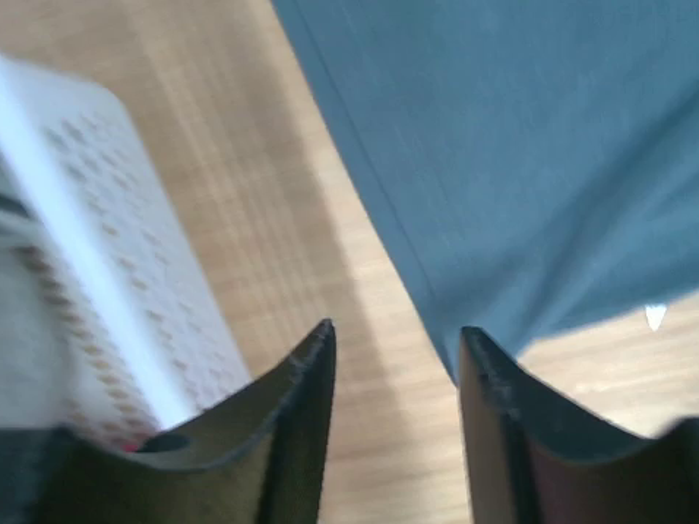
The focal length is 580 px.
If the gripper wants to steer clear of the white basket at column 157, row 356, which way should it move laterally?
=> right
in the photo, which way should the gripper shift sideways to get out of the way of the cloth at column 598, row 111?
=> left
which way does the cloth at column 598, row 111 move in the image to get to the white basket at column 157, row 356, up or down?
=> down
